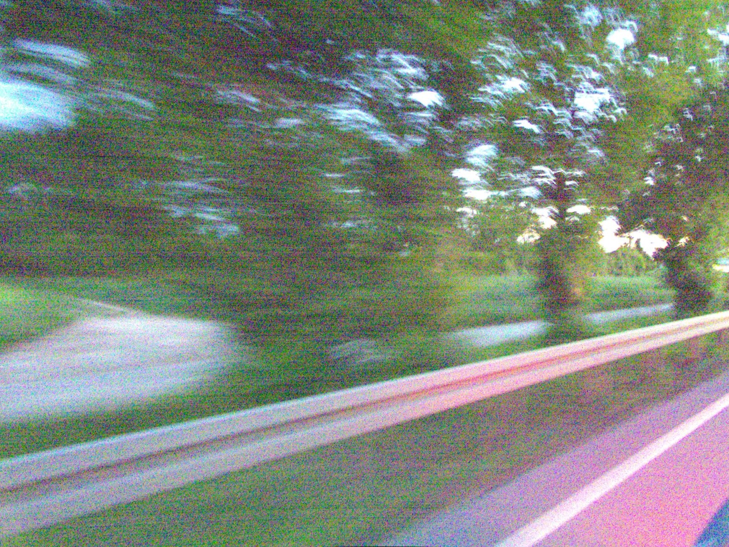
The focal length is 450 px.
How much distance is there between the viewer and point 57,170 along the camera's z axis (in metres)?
4.62

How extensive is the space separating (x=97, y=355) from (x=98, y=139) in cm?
848

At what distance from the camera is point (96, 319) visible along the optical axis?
55.6 feet

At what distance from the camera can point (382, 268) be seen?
6.60 m

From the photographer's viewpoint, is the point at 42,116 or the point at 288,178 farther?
the point at 288,178

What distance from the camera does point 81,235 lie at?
186 inches

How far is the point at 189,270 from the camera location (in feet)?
16.9

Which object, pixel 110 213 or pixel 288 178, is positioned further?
pixel 288 178

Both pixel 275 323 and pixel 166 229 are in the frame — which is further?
pixel 275 323

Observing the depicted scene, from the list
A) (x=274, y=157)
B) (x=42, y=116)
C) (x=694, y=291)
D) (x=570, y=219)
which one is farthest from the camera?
(x=694, y=291)

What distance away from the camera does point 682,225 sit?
14.2 m

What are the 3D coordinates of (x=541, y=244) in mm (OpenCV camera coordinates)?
(4207, -669, 10546)

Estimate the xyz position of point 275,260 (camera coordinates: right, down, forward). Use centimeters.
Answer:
(-110, -15, 567)

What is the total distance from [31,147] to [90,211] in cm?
73

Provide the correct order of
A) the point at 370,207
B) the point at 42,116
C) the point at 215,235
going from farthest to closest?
the point at 370,207, the point at 215,235, the point at 42,116

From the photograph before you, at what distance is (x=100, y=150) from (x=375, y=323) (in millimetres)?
3875

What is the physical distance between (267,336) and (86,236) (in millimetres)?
2260

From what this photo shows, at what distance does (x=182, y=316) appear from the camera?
59.4 ft

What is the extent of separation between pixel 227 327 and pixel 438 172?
4.17 m

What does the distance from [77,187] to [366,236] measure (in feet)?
11.1

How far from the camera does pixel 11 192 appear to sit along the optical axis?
4.53 metres

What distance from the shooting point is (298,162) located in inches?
230

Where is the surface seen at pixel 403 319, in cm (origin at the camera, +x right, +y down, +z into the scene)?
(56, 63, 646)
